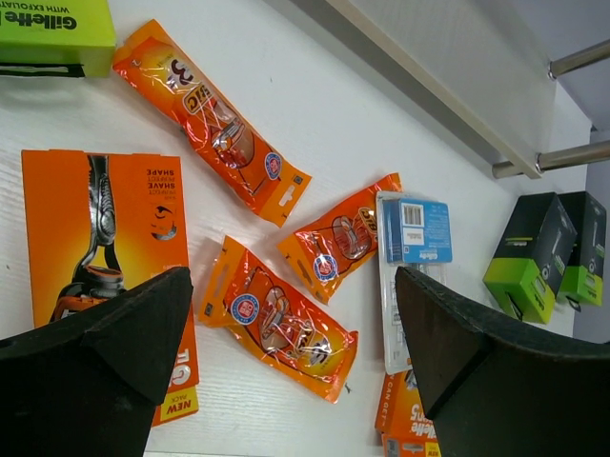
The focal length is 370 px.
Would the orange box @ (x=105, y=214) be cut away before the middle if you cropped the photo bit by bit from its left side? -> yes
To bring the lime-green box @ (x=50, y=37) to the middle of the view, should the viewport pan left or right? -> left
Pushing the orange box @ (x=105, y=214) rightward: does that bring it nearer the image centre? -> yes
